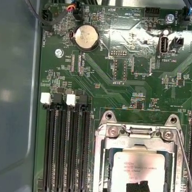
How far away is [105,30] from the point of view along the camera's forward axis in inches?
7.42

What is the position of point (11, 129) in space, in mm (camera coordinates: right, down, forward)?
(-60, 24, 161)

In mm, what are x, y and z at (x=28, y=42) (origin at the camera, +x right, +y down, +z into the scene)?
(-53, -42, 179)

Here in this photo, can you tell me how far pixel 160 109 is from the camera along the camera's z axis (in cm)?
17.9

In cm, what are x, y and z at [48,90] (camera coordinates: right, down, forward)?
(-4.0, -0.5, 19.3)

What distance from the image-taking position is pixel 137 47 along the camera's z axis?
0.603 ft

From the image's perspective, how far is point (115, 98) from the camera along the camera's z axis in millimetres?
185

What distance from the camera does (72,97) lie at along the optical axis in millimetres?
171

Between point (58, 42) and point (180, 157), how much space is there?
0.474 ft

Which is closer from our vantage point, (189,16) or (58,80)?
(189,16)

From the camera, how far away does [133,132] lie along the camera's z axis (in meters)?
0.176

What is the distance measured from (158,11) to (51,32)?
9.4cm

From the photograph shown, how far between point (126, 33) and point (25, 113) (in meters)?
0.107

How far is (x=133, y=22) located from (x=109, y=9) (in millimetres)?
24

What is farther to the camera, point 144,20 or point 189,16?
point 144,20

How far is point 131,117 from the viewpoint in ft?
0.597

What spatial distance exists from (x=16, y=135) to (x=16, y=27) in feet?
0.255

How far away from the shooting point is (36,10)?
0.187m

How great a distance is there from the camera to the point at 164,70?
180 millimetres

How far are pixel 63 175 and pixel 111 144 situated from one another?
2.00 inches

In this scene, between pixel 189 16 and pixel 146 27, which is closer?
pixel 189 16
